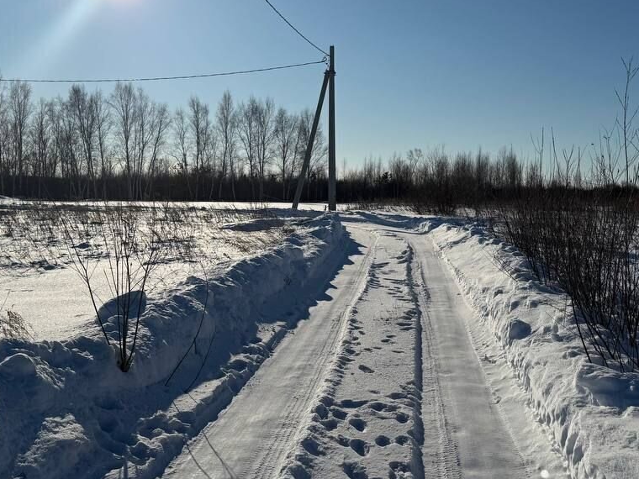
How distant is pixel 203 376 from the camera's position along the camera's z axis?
4.70 meters

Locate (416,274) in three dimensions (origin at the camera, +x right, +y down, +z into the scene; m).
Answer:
(1.86, 0.64, 9.88)

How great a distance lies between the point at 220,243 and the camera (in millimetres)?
12333

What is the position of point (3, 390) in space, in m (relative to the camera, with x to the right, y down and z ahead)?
(-1.97, 0.93, 3.38)

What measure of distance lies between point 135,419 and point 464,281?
645 cm

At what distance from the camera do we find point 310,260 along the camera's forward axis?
10.1 m

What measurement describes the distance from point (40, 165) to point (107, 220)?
34.3 meters

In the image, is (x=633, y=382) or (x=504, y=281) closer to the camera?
(x=633, y=382)

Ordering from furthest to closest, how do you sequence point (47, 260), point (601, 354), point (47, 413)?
point (47, 260), point (601, 354), point (47, 413)

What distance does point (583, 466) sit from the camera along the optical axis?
3095 mm

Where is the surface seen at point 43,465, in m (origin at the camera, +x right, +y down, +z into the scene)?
(-1.52, 1.23, 3.02)

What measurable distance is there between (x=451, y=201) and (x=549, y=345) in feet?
74.5

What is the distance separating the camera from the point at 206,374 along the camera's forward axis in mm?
4738

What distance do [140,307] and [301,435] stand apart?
7.02 feet

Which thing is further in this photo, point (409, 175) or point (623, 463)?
point (409, 175)

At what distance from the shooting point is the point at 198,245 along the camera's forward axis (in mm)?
11884

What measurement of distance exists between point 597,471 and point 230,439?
2.23 metres

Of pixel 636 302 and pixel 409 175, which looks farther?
pixel 409 175

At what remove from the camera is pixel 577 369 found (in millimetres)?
4085

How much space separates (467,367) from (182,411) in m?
2.64

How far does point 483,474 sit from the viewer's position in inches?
128

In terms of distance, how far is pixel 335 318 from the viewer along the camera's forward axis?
6640 millimetres

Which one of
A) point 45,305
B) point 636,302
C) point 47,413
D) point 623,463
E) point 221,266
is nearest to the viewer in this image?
point 623,463
